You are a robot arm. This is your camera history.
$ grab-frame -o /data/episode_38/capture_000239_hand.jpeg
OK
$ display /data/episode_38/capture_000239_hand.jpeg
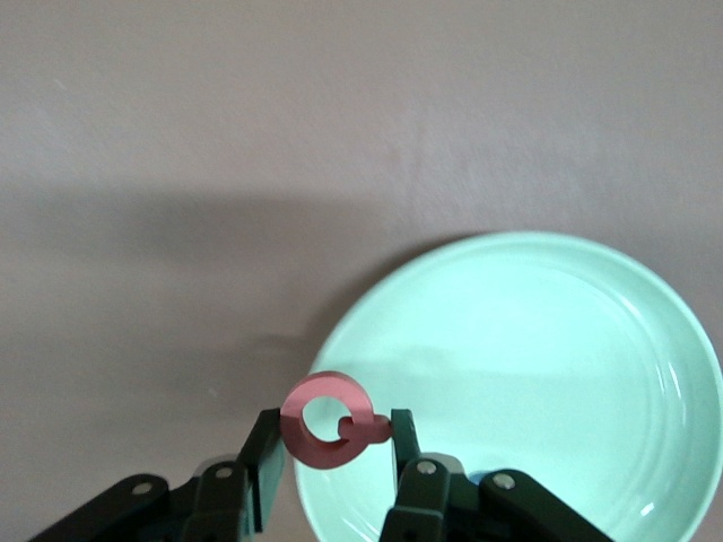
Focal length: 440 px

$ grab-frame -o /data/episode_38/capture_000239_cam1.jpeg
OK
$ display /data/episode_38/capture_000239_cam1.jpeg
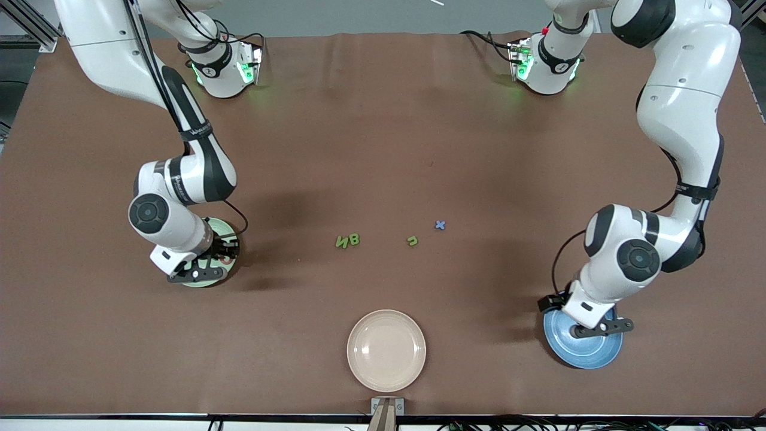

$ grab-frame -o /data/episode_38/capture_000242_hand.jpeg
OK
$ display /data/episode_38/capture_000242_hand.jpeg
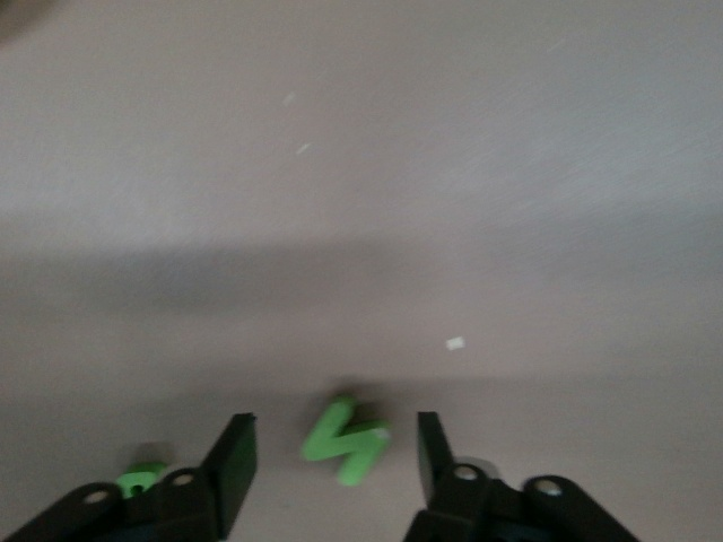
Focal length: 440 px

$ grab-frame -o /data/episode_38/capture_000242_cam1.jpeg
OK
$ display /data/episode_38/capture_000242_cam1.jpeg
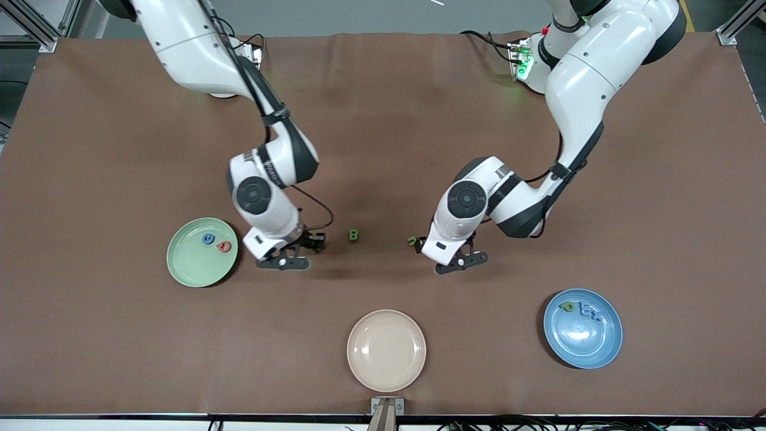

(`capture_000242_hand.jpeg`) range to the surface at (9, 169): 20.0 centimetres.
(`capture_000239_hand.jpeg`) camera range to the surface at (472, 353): 21.0 centimetres.
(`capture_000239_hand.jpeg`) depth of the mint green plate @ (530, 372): 21.3 centimetres.
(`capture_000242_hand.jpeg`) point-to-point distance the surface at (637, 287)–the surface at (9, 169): 28.7 centimetres.
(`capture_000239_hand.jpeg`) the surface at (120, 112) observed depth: 19.3 centimetres.
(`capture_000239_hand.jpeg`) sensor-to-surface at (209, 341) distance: 21.0 centimetres.
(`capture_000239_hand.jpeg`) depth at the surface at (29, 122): 19.2 centimetres.
